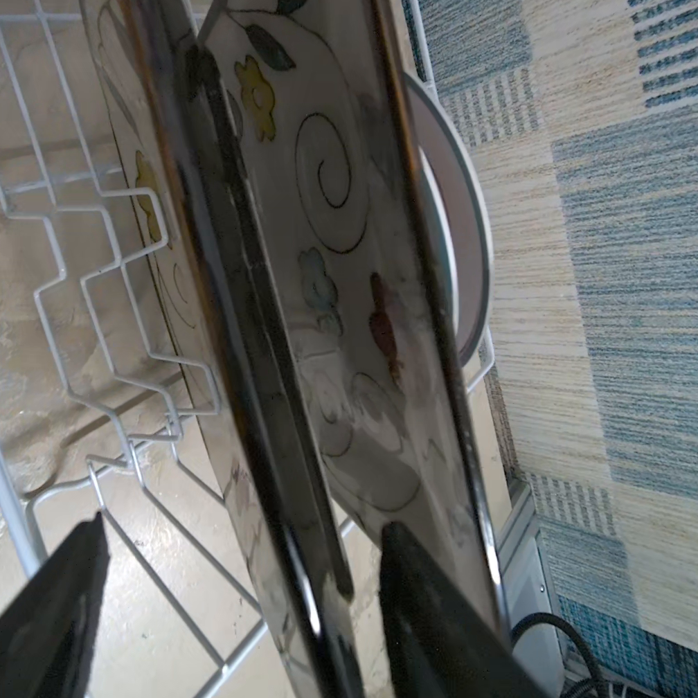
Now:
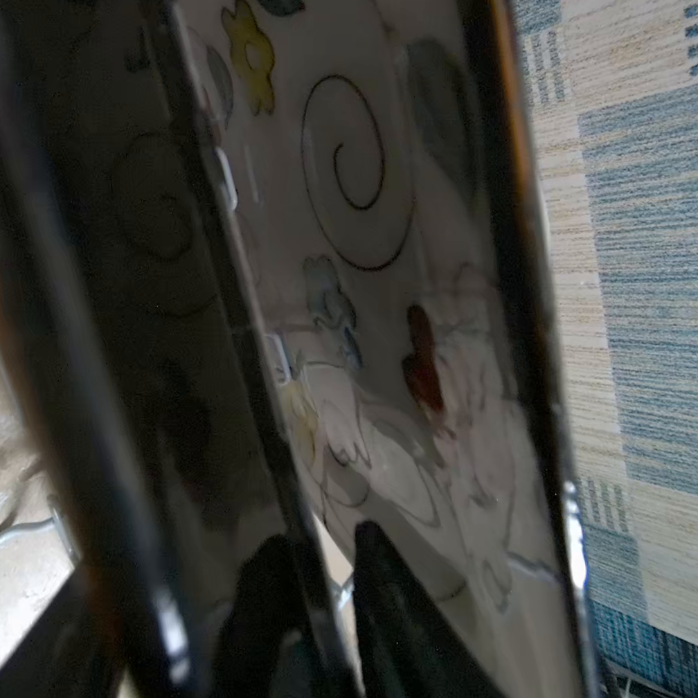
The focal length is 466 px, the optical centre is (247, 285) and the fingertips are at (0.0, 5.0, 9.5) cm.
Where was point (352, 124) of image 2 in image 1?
[329, 148]
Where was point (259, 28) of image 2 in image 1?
[263, 78]
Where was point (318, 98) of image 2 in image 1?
[306, 129]
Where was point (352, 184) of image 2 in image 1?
[330, 190]
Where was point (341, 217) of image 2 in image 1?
[323, 213]
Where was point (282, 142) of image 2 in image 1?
[281, 161]
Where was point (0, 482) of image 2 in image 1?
[45, 447]
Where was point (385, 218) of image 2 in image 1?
[352, 213]
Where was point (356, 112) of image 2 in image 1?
[332, 139]
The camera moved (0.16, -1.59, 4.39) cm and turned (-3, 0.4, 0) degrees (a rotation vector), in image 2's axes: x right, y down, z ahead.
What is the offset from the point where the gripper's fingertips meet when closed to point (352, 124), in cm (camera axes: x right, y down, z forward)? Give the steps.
Match in image 1: (329, 148)
Lens distortion: small
With the camera's turn undone = (329, 148) rotated by (3, -0.4, 0) degrees = (327, 121)
Shift in x = 327 - 352 = -25 px
Pixels from centre = 327 - 247 = 80 px
Depth = (focal length · move right - pixels from centre · move ahead) / shift = (466 · 0.16 - 80 · 4.39) / (-25) = (74.56 - 351.2) / (-25) = -276.64 / (-25) = 11.1 cm
Right of the camera ≈ 2.5 cm
Down from the camera ≈ -3.6 cm
From the fingertips = (right, down, depth) - fingertips = (2.5, -3.6, 11.1) - (0.0, 5.0, 9.5) = (2.5, -8.6, 1.6) cm
Is that point where the fingertips would close? no
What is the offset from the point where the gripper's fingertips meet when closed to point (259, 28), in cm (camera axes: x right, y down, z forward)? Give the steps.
Match in image 1: (263, 78)
Lens distortion: small, but non-square pixels can throw off triangulation
Depth by eye ≈ 12.9 cm
Right of the camera ≈ 0.4 cm
Down from the camera ≈ -6.7 cm
From the fingertips = (right, down, depth) - fingertips = (0.4, -6.7, 12.9) - (0.0, 5.0, 9.5) = (0.4, -11.7, 3.4) cm
Is that point where the fingertips would close? no
